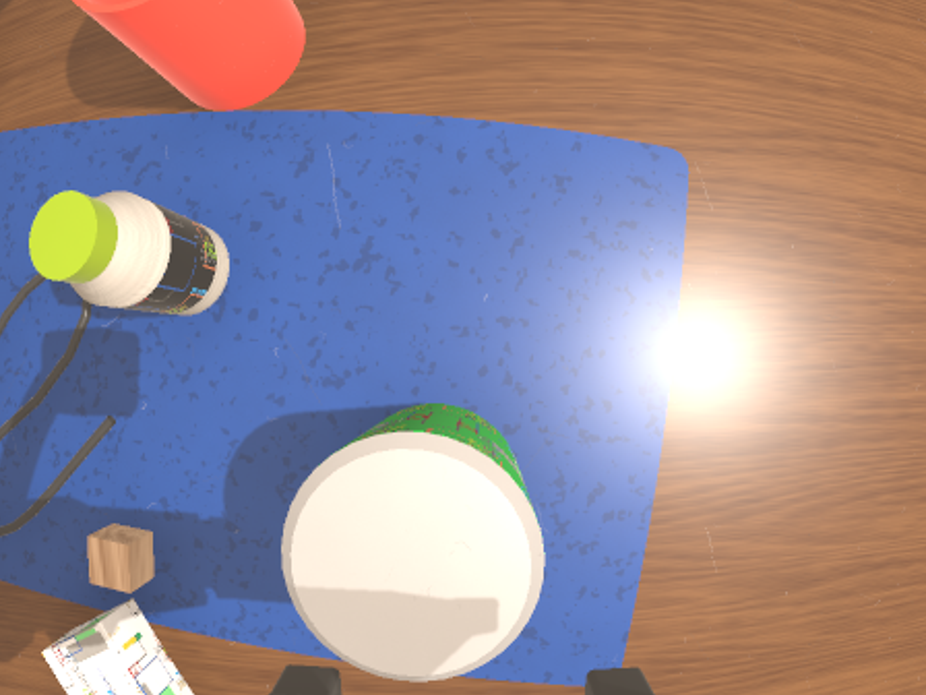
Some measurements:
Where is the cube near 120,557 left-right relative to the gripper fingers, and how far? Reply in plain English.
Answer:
My estimate is 16.0cm to the left.
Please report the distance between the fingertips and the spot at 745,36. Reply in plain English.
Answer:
Around 31.2cm, I'd say.
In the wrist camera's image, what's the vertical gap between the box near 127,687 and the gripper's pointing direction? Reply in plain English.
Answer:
Go 9.0cm down.
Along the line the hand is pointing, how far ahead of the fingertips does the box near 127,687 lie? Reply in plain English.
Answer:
I'd say 13.1cm.
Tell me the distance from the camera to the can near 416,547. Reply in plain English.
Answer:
Maybe 16.4cm.
